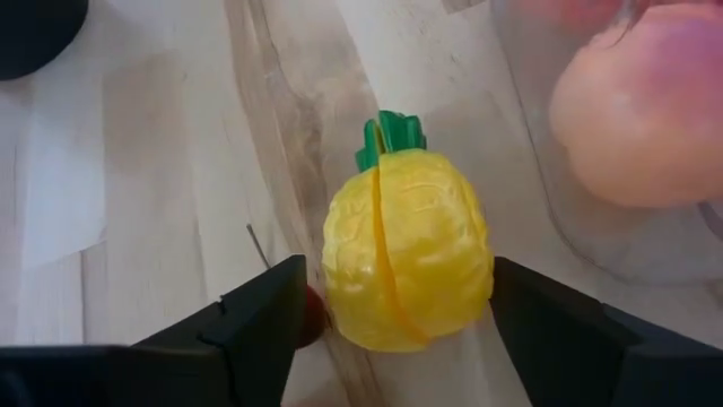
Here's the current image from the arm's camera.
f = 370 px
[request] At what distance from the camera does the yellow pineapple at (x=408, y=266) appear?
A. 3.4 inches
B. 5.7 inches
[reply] A
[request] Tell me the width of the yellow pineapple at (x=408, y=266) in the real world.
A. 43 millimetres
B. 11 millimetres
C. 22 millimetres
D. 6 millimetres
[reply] A
